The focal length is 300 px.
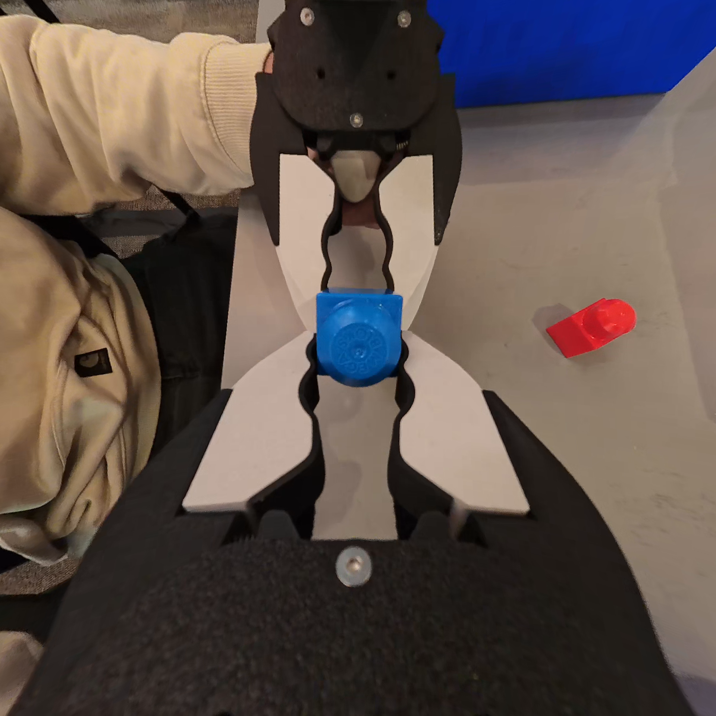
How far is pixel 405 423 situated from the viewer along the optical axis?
3.20 inches

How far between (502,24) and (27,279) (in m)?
0.515

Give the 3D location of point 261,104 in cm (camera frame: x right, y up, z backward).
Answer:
(-4.3, 11.4, -13.5)

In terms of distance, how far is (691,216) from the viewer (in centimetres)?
28.2

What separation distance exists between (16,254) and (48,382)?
138 mm

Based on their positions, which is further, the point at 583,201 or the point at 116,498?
the point at 116,498

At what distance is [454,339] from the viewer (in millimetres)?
278

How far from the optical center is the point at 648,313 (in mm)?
269

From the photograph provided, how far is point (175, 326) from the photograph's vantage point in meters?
0.439

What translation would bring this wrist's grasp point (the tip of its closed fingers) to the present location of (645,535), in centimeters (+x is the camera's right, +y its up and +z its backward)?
(22.9, -15.0, -9.5)

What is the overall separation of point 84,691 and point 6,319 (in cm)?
43.4

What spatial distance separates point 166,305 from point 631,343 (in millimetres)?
558

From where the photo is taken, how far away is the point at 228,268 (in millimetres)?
448

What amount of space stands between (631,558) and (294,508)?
1.010 feet

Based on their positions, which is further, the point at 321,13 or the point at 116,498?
the point at 116,498

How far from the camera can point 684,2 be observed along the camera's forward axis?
0.229 m

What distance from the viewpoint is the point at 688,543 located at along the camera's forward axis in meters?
0.235

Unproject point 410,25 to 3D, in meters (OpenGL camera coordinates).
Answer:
(0.022, 0.141, -0.127)

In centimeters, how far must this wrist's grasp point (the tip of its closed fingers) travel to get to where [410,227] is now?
6.1

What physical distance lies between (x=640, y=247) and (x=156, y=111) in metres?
0.443

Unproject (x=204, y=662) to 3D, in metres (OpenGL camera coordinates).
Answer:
(-0.020, -0.040, -0.040)

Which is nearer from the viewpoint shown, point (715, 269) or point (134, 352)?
point (715, 269)

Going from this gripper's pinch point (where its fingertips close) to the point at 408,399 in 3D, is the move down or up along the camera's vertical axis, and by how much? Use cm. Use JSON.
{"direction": "down", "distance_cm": 2.2}

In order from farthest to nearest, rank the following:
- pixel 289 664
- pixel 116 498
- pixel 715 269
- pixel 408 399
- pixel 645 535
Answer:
pixel 116 498, pixel 715 269, pixel 645 535, pixel 408 399, pixel 289 664

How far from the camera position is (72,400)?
32.7cm

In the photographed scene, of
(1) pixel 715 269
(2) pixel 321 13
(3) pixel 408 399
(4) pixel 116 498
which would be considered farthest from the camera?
(4) pixel 116 498

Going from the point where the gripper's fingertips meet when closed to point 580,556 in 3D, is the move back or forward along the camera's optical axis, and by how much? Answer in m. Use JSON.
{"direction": "back", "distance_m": 0.089}
